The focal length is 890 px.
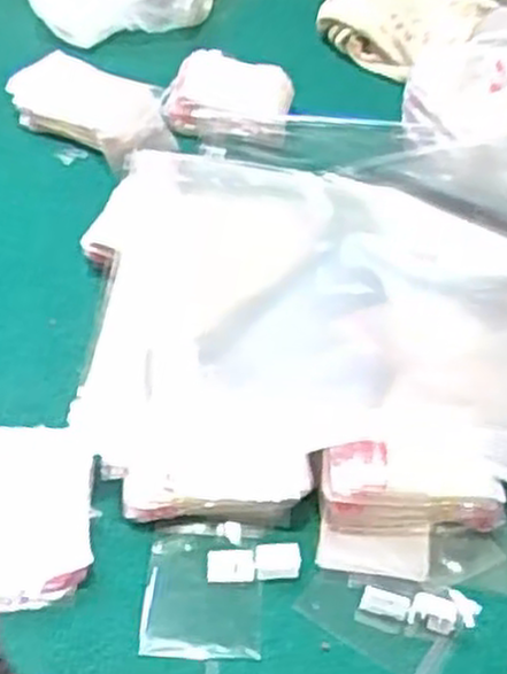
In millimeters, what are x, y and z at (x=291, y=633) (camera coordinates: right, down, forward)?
(22, 173, 504)

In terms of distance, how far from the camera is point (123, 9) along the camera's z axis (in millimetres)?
961

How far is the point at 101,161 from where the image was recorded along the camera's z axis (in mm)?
815

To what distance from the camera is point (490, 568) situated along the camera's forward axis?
538mm

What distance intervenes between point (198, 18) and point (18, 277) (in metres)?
0.419

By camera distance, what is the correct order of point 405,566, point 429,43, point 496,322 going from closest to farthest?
point 405,566 → point 496,322 → point 429,43

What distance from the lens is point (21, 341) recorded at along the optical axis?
26.24 inches

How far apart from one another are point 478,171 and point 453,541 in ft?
1.120

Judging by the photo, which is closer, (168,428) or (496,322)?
(168,428)

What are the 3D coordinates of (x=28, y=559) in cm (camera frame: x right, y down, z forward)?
(-14.6, 14.4, 56.8)

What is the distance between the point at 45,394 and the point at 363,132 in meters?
0.350

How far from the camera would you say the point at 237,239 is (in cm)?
70.3

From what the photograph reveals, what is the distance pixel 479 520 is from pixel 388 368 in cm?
11.5

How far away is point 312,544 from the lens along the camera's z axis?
1.790 feet

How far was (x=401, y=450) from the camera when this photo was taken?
532 mm

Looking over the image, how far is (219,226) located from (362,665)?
0.359 m

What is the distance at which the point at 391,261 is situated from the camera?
0.725m

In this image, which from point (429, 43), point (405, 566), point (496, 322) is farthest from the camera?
point (429, 43)

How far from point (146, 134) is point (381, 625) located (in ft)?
1.637

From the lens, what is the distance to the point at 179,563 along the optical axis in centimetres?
53.2

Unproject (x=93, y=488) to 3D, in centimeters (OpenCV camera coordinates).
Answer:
(-10.0, 9.6, 55.6)

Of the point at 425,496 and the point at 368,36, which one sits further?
the point at 368,36

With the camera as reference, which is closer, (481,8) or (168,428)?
(168,428)
